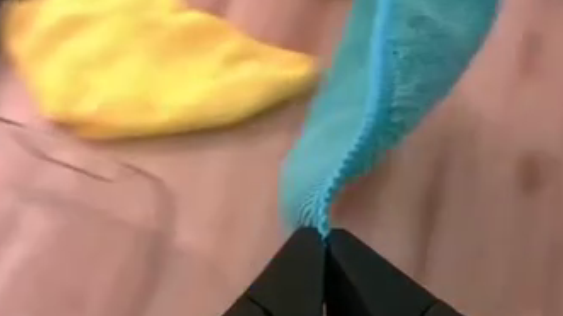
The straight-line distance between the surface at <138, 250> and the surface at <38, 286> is 7.9 cm.
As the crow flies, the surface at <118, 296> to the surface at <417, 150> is 26.6 cm.
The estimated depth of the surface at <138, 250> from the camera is 42.8 cm.
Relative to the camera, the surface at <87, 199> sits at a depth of 44.1 cm.
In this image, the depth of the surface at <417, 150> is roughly 46.2 cm.
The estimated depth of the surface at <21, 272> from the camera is 41.9 cm.
